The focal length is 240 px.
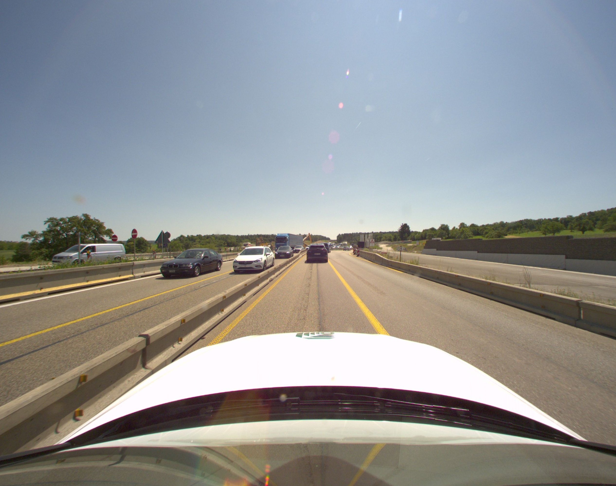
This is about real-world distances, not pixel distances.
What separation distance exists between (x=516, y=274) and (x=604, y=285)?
6.29m

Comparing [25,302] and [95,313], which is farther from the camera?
[25,302]

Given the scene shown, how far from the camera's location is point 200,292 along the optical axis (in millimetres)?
7837

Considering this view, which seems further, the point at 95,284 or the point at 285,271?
the point at 285,271

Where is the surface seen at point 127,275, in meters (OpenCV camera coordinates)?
(-8.54, 1.51, 11.34)

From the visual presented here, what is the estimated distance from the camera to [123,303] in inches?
259

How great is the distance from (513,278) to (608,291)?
19.5 feet

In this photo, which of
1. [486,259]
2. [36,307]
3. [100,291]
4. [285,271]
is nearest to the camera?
[36,307]

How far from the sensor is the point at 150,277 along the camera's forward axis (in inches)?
475

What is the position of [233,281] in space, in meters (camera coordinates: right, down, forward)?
(-3.14, 1.62, 10.05)

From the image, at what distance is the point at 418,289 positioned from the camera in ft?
25.5

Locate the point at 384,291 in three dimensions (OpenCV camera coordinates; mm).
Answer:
(2415, 1512, 7398)

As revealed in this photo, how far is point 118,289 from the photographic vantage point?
8.96 metres

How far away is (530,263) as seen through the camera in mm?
41599

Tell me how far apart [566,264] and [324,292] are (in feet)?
158

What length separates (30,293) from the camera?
748 centimetres

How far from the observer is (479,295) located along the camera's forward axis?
7045mm

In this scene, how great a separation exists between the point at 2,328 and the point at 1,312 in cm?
192

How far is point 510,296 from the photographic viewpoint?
6.03m

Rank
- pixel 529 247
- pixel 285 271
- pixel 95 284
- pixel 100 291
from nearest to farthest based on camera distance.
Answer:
pixel 100 291 < pixel 95 284 < pixel 285 271 < pixel 529 247

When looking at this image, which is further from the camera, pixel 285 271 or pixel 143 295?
pixel 285 271

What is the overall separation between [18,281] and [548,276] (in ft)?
125

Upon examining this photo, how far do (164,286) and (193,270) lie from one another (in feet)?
8.45
